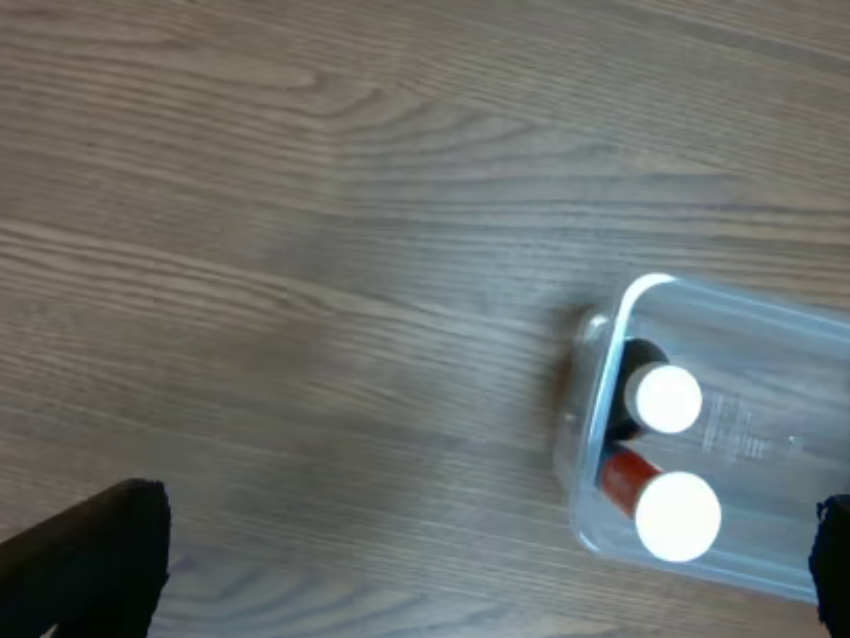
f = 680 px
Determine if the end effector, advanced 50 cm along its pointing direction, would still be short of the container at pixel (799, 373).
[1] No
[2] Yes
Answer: [1]
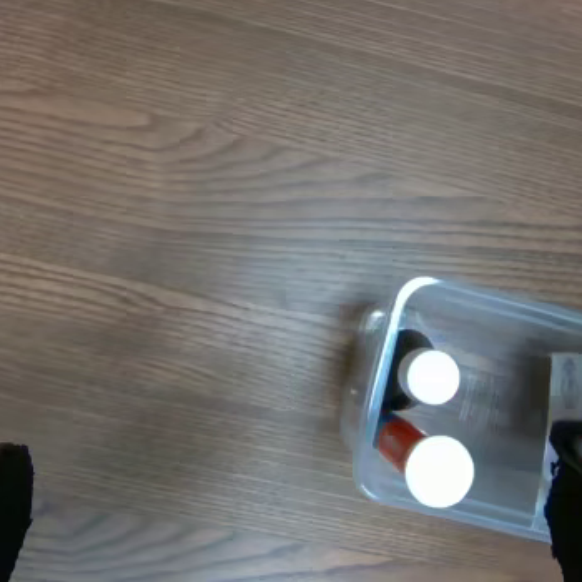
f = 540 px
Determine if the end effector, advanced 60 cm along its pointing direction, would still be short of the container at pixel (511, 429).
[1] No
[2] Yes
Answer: [1]
